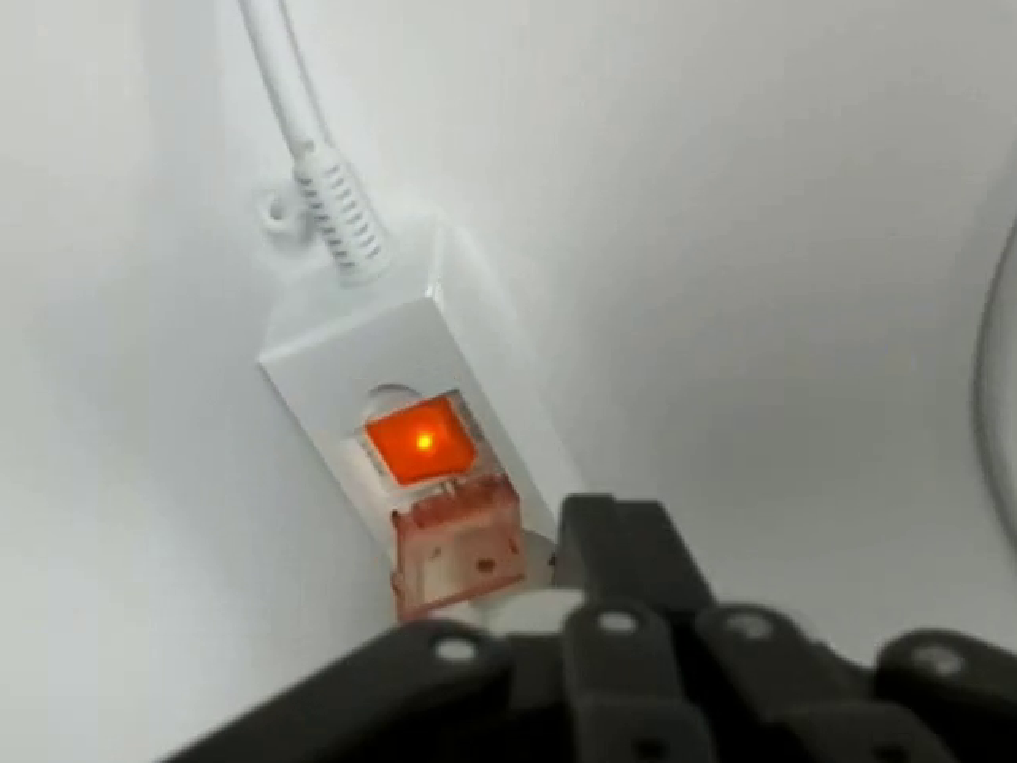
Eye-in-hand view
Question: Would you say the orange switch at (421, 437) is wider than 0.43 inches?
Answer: yes

